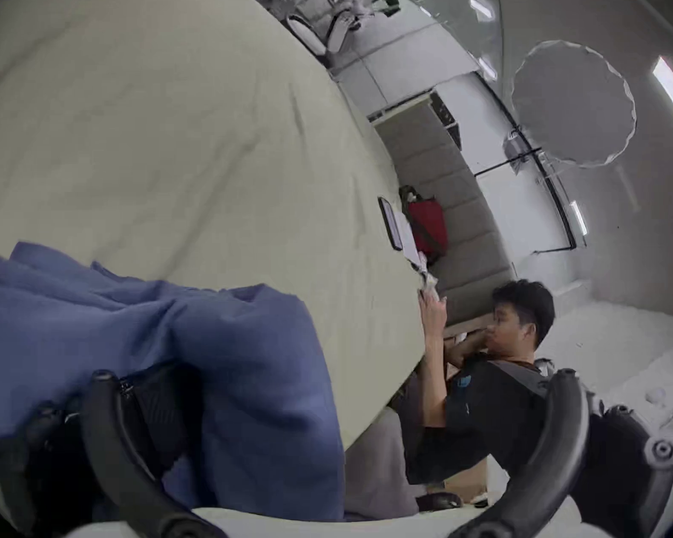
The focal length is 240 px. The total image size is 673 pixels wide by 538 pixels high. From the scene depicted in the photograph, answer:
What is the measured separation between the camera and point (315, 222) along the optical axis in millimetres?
332

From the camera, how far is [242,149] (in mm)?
236

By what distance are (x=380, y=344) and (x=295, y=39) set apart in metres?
1.031

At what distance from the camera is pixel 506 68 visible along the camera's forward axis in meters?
4.528

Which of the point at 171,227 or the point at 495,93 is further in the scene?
the point at 495,93

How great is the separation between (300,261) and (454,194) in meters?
0.929

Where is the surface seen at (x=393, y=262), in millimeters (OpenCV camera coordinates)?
(146, -16, 610)

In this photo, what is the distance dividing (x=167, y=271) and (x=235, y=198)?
10.4 cm

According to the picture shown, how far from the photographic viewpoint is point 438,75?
6.496ft

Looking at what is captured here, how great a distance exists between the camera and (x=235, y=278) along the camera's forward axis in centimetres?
19.0

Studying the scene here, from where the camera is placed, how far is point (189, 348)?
0.076 metres

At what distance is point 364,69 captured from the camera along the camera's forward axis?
2.396 m

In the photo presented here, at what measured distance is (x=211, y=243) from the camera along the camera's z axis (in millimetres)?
177

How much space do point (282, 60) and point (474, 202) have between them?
89.8cm

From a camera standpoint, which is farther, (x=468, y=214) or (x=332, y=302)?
(x=468, y=214)

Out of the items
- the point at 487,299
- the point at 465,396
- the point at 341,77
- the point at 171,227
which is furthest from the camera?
the point at 341,77

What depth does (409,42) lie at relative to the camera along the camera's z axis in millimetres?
2054

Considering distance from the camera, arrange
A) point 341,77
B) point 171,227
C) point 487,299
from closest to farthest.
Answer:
point 171,227 → point 487,299 → point 341,77

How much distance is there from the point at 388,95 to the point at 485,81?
19.205ft

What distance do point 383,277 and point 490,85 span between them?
8.266 metres

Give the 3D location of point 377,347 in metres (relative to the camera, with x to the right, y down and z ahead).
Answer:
(0.067, 0.130, 0.384)

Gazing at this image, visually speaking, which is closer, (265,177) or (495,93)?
(265,177)

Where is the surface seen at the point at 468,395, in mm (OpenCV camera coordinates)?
(357, 353, 545)
